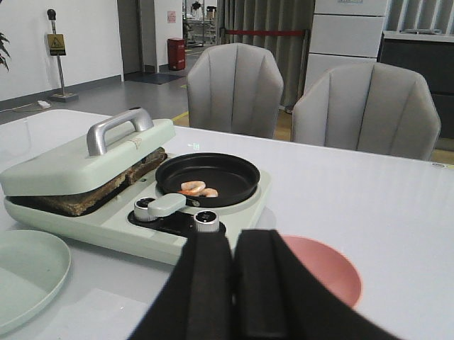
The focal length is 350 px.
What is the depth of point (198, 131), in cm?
97.4
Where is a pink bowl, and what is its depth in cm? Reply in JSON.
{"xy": [333, 269], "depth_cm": 40.9}
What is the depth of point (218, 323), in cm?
7.2
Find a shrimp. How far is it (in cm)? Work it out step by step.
Position in the image: (193, 188)
Edges: (181, 188), (203, 188)
Size in the image = 203 - 181 = 22 px
True size ≈ 3.5 cm
Depth = focal length × true size / size in the image = 350 × 3.5 / 22 = 55.7 cm
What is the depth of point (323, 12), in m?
2.952
